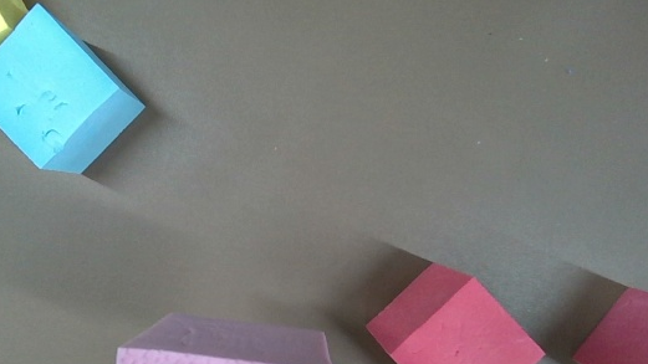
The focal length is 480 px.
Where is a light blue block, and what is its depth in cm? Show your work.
Pixel: (44, 86)
Edge pixels: (9, 137), (93, 54)
Size in the image = √((93 - 9)² + (137 - 54)²) = 118 px
Actual size ≈ 6.3 cm
Distance = focal length · actual size / size in the image = 480 · 6.3 / 118 = 25.6 cm
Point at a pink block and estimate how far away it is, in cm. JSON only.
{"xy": [447, 332], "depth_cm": 25.7}
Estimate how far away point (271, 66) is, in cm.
30.3
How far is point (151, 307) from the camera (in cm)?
32.1
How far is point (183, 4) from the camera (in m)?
0.300
